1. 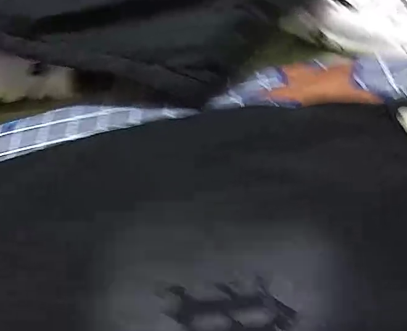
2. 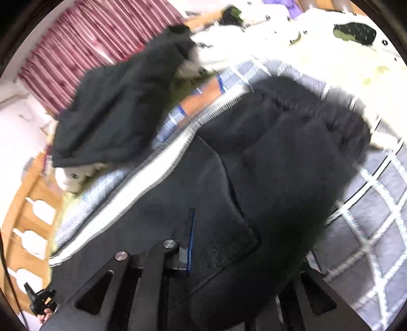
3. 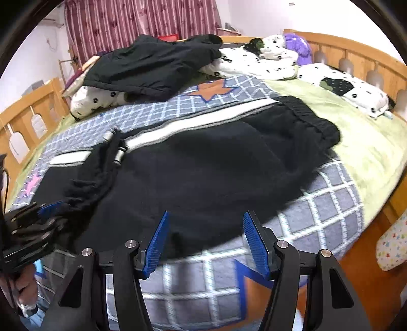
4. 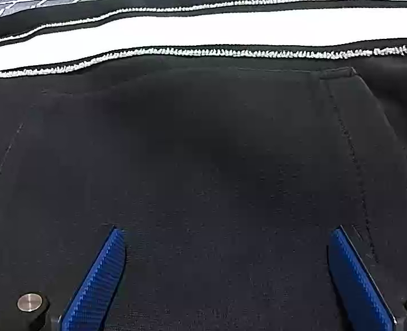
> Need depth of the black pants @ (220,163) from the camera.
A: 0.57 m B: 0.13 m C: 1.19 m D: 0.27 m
B
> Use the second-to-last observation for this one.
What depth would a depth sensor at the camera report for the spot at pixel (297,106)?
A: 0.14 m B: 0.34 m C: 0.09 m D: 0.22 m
D
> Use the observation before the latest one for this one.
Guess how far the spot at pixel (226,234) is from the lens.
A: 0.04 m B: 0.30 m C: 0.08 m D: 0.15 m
D
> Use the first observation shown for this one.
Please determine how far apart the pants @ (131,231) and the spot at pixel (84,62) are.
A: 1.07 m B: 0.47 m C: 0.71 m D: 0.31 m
D
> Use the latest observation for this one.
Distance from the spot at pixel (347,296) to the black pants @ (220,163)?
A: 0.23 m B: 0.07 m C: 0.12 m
B
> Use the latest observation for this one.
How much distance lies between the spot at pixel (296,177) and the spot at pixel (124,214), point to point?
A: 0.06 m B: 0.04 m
A
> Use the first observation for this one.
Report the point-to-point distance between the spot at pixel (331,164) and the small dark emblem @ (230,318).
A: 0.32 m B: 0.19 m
B
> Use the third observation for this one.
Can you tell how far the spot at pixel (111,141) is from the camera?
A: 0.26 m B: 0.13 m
A
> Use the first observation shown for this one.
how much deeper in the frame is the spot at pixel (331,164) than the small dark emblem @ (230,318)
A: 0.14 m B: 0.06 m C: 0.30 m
A
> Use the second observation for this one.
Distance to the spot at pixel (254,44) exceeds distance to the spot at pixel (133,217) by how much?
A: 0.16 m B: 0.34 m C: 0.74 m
A
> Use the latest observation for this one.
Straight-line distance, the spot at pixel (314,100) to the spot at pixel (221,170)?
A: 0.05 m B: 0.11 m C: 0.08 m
A
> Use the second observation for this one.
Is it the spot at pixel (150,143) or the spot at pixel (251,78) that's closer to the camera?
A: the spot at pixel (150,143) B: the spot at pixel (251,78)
B
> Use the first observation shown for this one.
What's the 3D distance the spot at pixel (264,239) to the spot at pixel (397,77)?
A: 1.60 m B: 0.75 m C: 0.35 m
C
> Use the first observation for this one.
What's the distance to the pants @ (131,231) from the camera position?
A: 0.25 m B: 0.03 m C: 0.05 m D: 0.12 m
A
